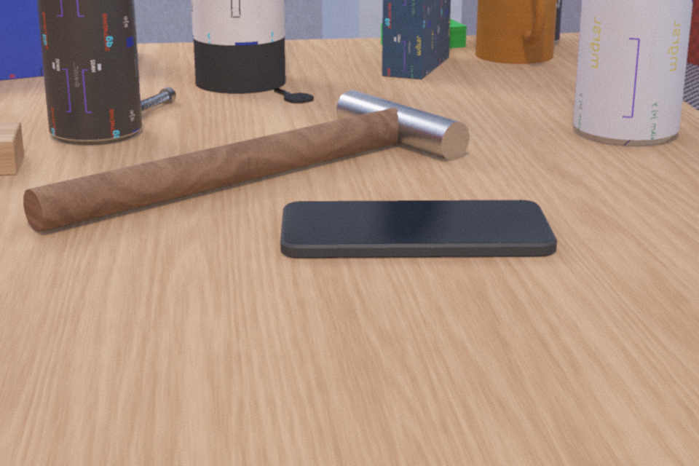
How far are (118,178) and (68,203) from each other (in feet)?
0.117

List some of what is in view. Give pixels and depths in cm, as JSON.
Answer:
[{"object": "key", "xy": [295, 97], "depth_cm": 94.5}, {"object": "phone", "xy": [416, 229], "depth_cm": 65.6}]

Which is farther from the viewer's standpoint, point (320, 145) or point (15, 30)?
point (15, 30)

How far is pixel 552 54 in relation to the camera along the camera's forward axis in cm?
108.6

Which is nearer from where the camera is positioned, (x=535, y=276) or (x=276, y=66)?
(x=535, y=276)

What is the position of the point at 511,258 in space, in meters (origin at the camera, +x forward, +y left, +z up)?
(0.638, -0.087, -0.014)

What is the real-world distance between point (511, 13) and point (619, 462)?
0.667 metres

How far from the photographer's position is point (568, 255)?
0.642 m

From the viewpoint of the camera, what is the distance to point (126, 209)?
0.700 metres

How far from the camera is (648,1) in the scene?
0.791 m

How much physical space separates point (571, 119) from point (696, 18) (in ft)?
13.934

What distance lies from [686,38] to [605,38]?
5.7 cm

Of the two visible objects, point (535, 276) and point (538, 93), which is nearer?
point (535, 276)

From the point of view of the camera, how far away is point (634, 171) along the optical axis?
0.779m

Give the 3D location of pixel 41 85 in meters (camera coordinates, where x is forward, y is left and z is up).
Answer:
(0.992, 0.257, 0.123)

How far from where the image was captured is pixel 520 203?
27.40 inches

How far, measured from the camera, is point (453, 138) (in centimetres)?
79.5

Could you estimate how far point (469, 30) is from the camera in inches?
173.74
